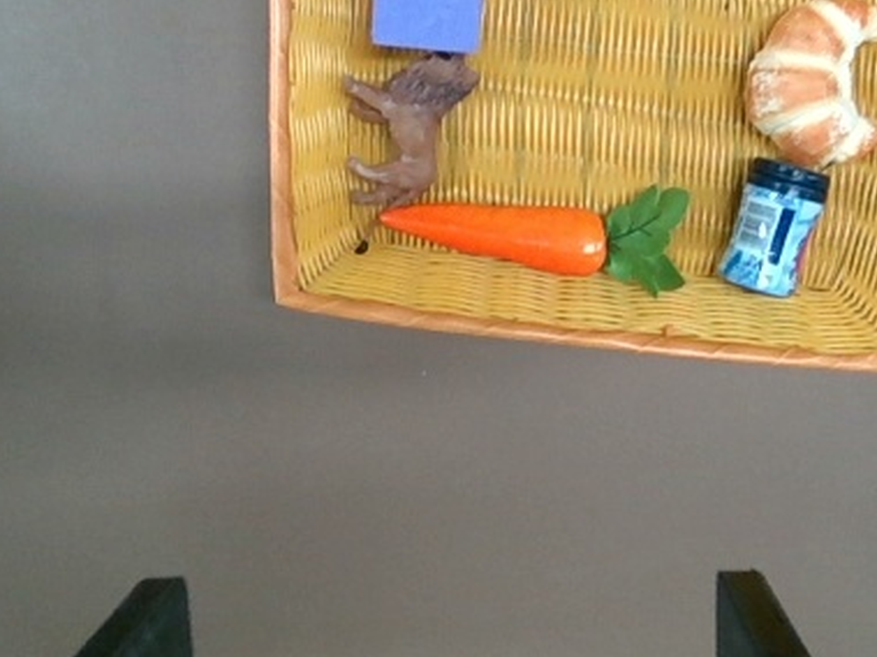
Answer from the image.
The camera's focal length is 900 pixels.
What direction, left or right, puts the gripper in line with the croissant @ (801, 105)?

Right

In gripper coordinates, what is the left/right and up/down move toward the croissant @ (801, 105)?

Right by 179 mm / up by 108 mm

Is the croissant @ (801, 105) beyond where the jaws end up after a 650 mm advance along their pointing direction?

No

